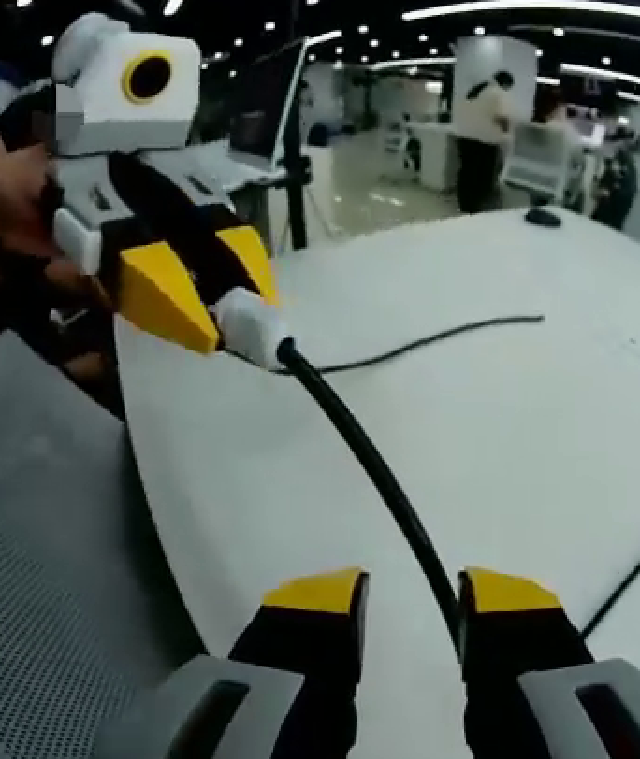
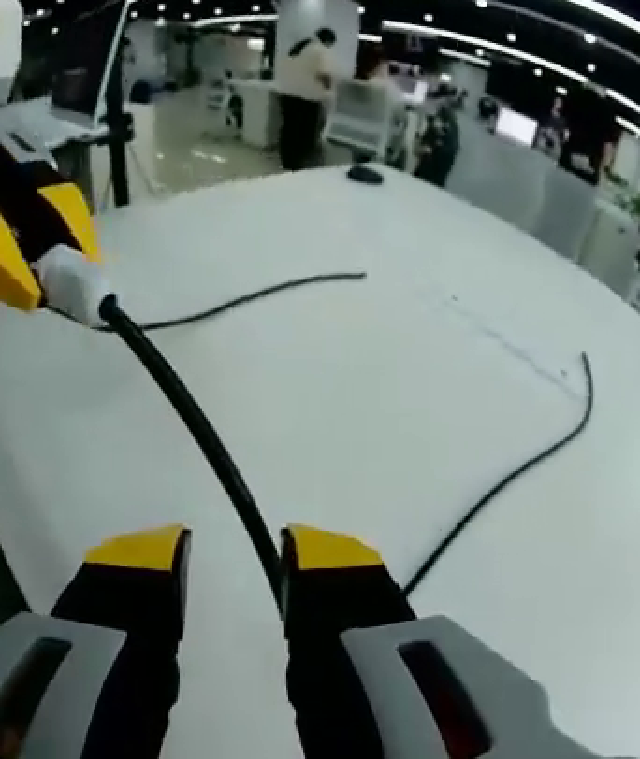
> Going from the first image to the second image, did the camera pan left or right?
Right
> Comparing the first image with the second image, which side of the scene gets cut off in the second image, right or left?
Left
